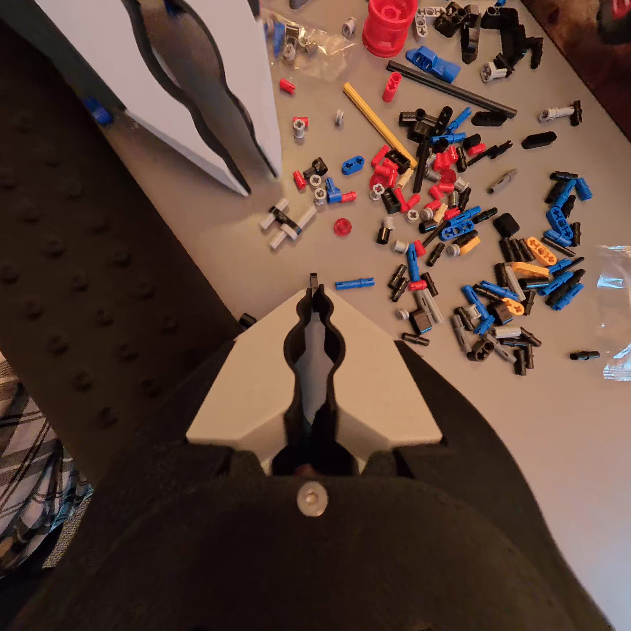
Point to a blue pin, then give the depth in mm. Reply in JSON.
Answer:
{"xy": [355, 283], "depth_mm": 160}

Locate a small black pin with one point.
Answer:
(313, 279)

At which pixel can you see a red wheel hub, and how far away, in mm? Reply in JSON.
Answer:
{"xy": [387, 25], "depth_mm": 165}

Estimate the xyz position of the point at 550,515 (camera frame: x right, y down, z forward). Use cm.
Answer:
(14.2, 12.1, 16.0)

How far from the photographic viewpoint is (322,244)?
0.167 meters

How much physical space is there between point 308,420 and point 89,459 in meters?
0.108

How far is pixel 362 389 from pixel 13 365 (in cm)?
16.8

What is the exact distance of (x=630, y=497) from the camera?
0.165 meters

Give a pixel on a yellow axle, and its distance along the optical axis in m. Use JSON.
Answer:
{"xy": [377, 124], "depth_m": 0.174}

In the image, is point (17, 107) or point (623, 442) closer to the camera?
point (17, 107)

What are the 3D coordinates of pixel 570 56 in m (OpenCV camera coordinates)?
(0.185, -0.188, 0.192)

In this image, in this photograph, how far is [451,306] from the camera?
0.170 metres

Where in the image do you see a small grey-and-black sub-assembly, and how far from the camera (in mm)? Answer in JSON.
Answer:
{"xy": [288, 222], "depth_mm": 162}

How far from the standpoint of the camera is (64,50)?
0.099m

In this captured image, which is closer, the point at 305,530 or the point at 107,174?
the point at 305,530

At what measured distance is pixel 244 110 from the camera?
12.9cm

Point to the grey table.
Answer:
(512, 444)

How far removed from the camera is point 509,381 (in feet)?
0.550

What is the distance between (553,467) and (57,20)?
318 mm

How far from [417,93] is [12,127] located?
23.9cm

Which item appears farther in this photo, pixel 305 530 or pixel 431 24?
pixel 431 24

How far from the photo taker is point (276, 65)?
17.6 cm

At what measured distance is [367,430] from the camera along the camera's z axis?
0.066m
